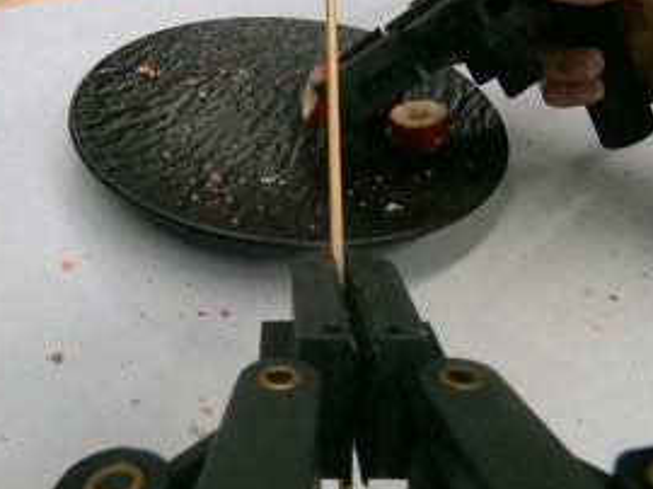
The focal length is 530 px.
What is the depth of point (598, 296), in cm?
21.2
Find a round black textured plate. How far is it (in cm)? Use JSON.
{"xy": [194, 139], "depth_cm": 24.9}
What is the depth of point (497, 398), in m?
0.066
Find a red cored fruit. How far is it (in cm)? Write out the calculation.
Pixel: (419, 117)
Endpoints: (388, 127), (448, 127)
Apparent span = 448 - 388 = 60 px
Real span ≈ 2.8 cm
Depth = focal length · real span / apparent span = 530 · 2.8 / 60 = 24.7 cm
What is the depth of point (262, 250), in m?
0.215
